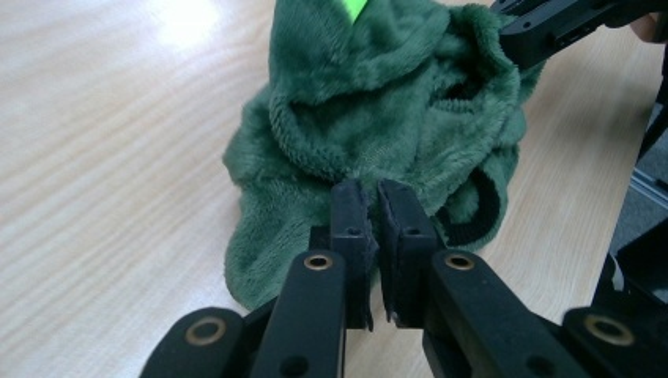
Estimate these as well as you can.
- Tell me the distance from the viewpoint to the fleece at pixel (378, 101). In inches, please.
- around 4.9 in
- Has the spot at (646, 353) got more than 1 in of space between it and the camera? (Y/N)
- Y
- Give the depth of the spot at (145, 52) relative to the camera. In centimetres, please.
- around 21.0 cm
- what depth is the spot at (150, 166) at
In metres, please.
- around 0.175 m
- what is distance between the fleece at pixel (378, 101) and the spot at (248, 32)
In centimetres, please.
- around 15.3 cm
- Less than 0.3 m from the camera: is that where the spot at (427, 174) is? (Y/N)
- Y
